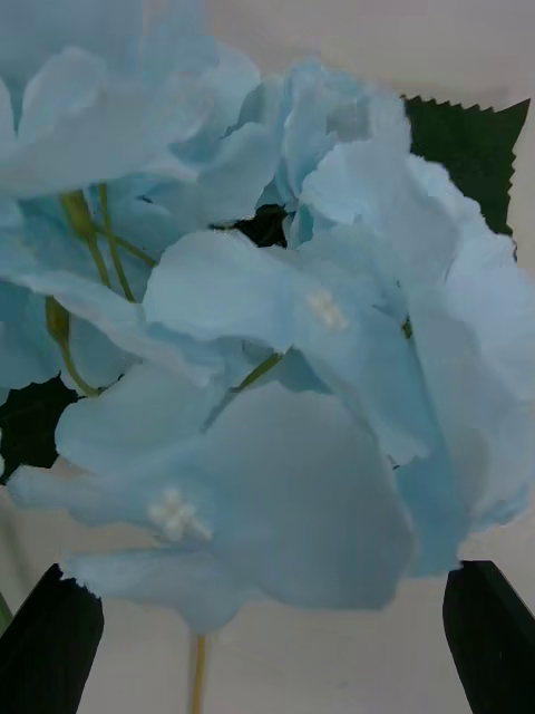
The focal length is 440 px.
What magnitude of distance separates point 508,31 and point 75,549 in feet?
0.733

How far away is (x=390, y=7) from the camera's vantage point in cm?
12.1

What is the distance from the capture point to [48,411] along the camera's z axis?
0.151m

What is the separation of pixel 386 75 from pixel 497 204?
52 mm

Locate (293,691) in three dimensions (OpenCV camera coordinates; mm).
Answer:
(14, 147, 192)

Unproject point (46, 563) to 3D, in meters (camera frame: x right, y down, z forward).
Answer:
(-0.084, 0.080, 0.170)

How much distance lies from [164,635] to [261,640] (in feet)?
0.134

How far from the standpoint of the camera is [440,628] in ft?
0.604

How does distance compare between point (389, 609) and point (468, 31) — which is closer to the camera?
point (468, 31)

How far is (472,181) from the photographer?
0.440 feet

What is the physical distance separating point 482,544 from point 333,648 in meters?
0.077

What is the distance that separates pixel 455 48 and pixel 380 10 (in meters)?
0.024

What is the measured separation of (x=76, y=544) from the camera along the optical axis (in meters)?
0.168

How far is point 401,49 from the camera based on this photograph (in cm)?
12.4

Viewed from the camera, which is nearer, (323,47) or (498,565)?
(323,47)

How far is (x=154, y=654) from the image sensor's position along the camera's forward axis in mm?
184

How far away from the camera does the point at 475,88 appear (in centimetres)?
12.7

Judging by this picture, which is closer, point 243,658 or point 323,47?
point 323,47

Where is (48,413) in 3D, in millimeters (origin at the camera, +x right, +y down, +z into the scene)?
(-74, 19, 151)

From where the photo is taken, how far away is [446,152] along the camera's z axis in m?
0.132

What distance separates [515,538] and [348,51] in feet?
0.599
